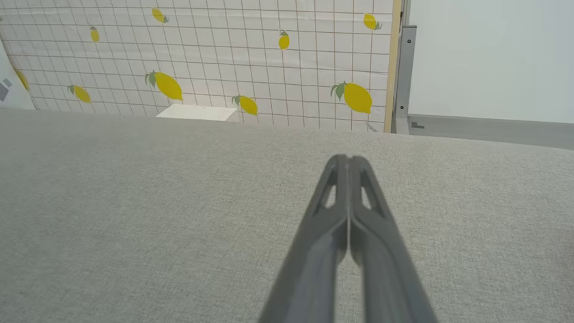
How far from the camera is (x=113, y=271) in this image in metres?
0.286

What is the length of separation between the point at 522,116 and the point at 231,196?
98.7 centimetres

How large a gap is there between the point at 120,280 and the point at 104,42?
39.41 inches

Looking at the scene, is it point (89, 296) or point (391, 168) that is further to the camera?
point (391, 168)

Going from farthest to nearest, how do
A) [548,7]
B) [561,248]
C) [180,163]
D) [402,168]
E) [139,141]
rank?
[548,7] → [139,141] → [180,163] → [402,168] → [561,248]

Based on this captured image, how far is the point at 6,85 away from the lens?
130.2cm

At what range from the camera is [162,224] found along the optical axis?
1.059ft

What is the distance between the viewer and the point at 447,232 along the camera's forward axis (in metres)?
0.281

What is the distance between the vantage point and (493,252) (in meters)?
0.259

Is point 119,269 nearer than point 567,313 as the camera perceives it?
No

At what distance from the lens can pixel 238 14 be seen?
0.890m

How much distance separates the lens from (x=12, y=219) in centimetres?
34.7

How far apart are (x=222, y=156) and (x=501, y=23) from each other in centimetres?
84.6

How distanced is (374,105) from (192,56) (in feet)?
1.778

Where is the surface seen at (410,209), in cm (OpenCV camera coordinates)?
(11.6, 4.5, 30.8)

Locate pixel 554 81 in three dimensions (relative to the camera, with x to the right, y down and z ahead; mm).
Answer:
(765, -227, 850)

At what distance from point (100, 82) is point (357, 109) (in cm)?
83.8

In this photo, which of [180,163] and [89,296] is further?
[180,163]

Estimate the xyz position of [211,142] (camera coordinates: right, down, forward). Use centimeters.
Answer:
(-9.3, -2.5, 44.7)

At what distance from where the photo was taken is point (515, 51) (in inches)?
33.10

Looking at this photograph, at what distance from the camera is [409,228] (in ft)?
0.942

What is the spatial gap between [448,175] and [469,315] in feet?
0.537

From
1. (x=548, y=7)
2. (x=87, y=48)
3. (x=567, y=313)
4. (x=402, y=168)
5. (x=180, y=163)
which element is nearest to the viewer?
(x=567, y=313)
